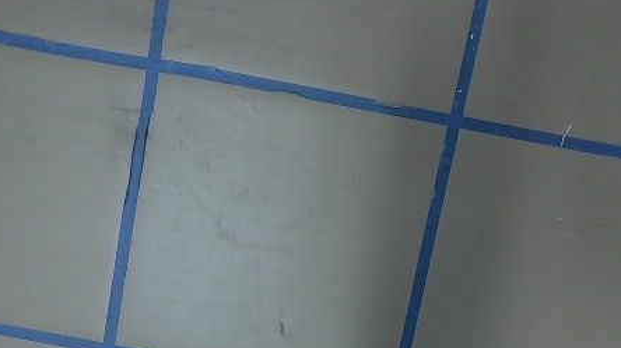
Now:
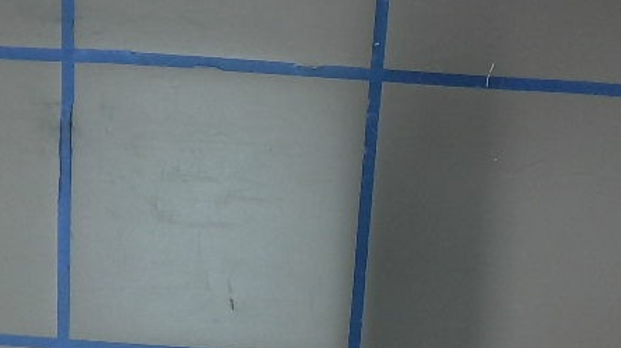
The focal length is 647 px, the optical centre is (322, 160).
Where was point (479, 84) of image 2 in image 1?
[554, 142]
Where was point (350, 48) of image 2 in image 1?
[432, 92]
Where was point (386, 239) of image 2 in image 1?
[443, 283]
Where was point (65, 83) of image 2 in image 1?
[146, 91]
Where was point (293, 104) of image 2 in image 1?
[369, 139]
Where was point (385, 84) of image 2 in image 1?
[462, 131]
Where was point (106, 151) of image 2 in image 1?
[178, 164]
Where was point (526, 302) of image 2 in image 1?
out of view
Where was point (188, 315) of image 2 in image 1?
[236, 335]
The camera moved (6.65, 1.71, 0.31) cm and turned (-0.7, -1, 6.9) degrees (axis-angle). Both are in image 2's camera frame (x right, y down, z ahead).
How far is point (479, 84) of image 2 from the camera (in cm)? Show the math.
Match in image 1: (554, 142)
Lens distortion: small
Without the rotation = (554, 142) rotated by (0.7, 1, -6.9) degrees = (563, 105)
Parallax in x = 563 - 479 = 84 px
Pixels from centre = 563 - 322 = 241 px
Depth = (focal length × move right - pixels from centre × move ahead) / parallax = (647 × 6.65 - 241 × 0.31) / 84 = (4302.55 - 74.71) / 84 = 4227.84 / 84 = 50.3 cm
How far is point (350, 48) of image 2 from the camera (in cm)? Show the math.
Match in image 1: (432, 92)
Lens distortion: small
Without the rotation = (432, 92) rotated by (0.7, 1, -6.9) degrees = (434, 70)
Parallax in x = 434 - 350 = 84 px
Pixels from centre = 434 - 322 = 112 px
Depth = (focal length × move right - pixels from centre × move ahead) / parallax = (647 × 6.65 - 112 × 0.31) / 84 = (4302.55 - 34.72) / 84 = 4267.83 / 84 = 50.8 cm
